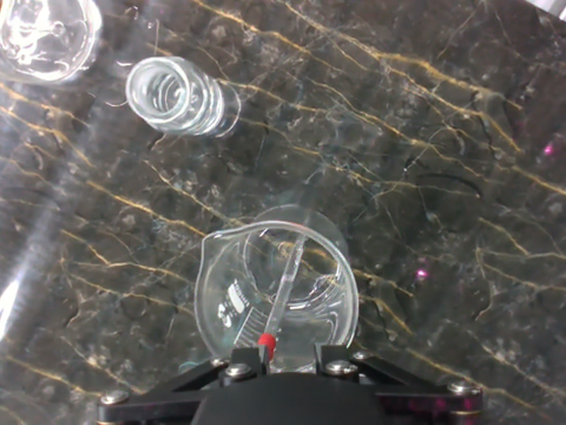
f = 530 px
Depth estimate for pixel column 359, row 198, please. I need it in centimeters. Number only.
36.9
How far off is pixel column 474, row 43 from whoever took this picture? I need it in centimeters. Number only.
34.8
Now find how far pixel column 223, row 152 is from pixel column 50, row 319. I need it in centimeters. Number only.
17.9
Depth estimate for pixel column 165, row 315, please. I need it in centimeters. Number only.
39.2
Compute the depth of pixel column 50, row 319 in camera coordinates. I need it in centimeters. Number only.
40.1
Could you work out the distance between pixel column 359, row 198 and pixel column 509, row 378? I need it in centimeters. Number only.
16.6
